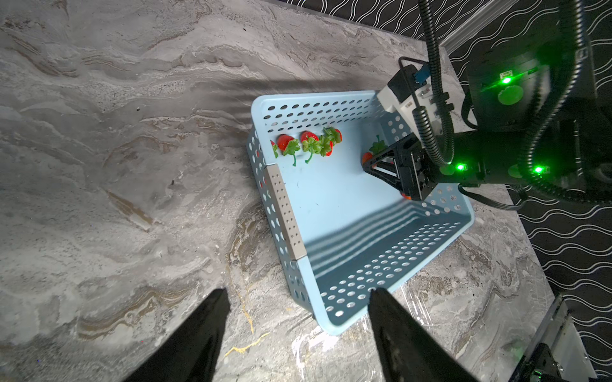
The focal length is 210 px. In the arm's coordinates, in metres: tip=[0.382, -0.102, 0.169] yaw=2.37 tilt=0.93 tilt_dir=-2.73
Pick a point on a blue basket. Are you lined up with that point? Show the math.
Blue basket: at (373, 236)
Spot straight below the gripper: (234, 283)
Offset right in the picture: about 0.203 m
Offset up in the picture: about 0.057 m
Picture right, in the arm's axes = (cos(yaw), sin(yaw)) = (cos(2.37), sin(2.37)) = (-0.717, 0.697)
Picture up, in the arm's axes = (-sin(yaw), cos(yaw)) = (-0.697, -0.717)
Move = offset right * picture right + offset up * picture up = 0.203 * (-0.717, 0.697) + 0.057 * (-0.697, -0.717) = (-0.185, 0.101) m
New position = tip + move = (0.382, -0.102) + (-0.185, 0.101) = (0.197, -0.001) m
Distance to move = sqrt((-0.185)^2 + 0.101^2) = 0.211 m
Lined up (within 0.02 m)? 0.211 >= 0.02, so no
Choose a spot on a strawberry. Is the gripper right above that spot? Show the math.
Strawberry: at (309, 138)
Spot straight below the gripper: (234, 283)
Offset right in the picture: about 0.079 m
Offset up in the picture: about 0.174 m
Picture right, in the arm's axes = (cos(yaw), sin(yaw)) = (cos(2.37), sin(2.37)) = (-0.717, 0.697)
Picture up, in the arm's axes = (-sin(yaw), cos(yaw)) = (-0.697, -0.717)
Move = offset right * picture right + offset up * picture up = 0.079 * (-0.717, 0.697) + 0.174 * (-0.697, -0.717) = (-0.178, -0.070) m
New position = tip + move = (0.382, -0.102) + (-0.178, -0.070) = (0.204, -0.172) m
Distance to move = sqrt((-0.178)^2 + (-0.070)^2) = 0.191 m
Lined up (within 0.02 m)? 0.191 >= 0.02, so no
